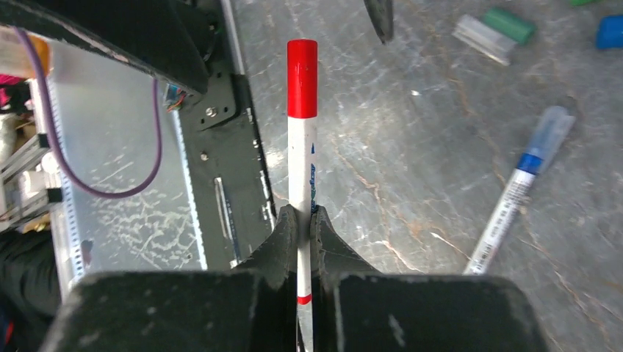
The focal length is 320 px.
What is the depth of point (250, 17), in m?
0.33
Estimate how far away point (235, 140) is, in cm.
35.1
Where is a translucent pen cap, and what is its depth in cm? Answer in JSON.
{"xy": [557, 121], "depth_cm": 19.4}
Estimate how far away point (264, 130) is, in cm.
33.0
